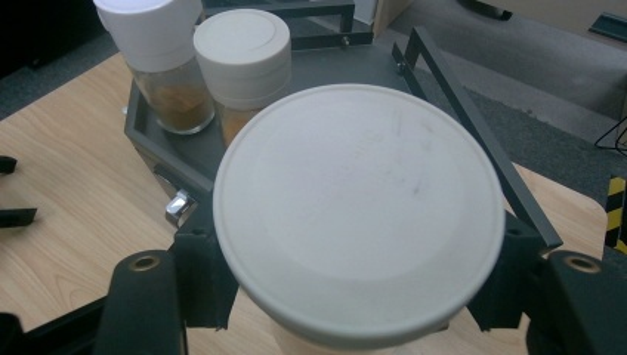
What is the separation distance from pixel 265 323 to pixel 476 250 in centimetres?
29.1

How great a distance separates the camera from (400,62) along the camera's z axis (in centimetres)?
34.3

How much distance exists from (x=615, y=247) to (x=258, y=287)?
1.335m

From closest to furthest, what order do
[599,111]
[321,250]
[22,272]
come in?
[321,250]
[22,272]
[599,111]

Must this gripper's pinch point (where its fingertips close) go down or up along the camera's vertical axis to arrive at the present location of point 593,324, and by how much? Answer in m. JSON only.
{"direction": "down", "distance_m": 0.016}

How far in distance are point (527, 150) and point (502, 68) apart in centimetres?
49.0

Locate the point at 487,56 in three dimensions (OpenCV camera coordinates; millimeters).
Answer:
(836, -578, 1532)

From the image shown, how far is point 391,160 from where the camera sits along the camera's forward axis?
2.98 inches

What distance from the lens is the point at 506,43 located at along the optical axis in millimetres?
1598

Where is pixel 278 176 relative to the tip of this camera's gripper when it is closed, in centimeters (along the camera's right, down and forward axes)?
(-1.7, -0.7, -3.8)

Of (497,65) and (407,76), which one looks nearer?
(407,76)

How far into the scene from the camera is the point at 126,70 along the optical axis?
50.6cm

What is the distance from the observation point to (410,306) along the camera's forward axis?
0.191ft

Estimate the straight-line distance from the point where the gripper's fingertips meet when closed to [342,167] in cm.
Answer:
3.9

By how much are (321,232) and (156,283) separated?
3.3cm

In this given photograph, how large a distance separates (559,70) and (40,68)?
230.0 centimetres

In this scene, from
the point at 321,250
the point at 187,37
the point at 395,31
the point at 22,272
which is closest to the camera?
the point at 321,250

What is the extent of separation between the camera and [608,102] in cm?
137.0

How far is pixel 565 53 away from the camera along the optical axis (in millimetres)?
1563

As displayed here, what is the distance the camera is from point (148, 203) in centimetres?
38.2

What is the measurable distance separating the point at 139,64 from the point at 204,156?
0.089 meters

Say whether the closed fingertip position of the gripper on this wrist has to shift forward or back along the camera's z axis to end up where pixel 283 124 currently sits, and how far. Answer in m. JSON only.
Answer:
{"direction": "back", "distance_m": 0.030}

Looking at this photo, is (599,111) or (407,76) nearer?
(407,76)

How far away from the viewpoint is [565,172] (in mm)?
1157

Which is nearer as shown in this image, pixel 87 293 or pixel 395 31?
pixel 87 293

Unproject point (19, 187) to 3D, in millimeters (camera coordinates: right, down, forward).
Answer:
(-355, 11, 388)

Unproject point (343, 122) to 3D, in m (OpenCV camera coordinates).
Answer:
(0.008, -0.014, 0.082)
